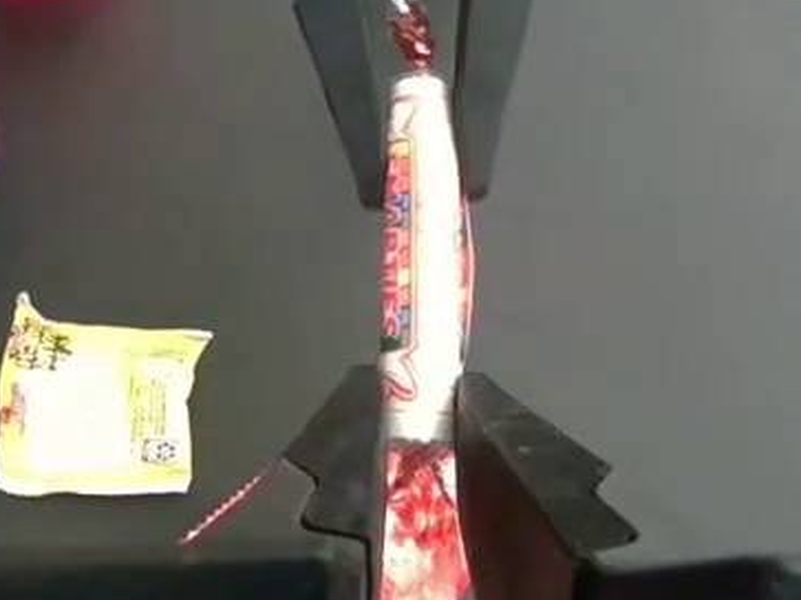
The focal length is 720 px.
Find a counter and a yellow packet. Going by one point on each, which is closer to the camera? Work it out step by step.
Counter: pixel (757, 208), depth ≈ 39.7 cm
Yellow packet: pixel (95, 395), depth ≈ 26.1 cm
Compare the depths: 26.1 < 39.7
Closer: yellow packet
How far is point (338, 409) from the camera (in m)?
0.09
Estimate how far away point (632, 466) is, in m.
0.30
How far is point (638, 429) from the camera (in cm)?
31.0
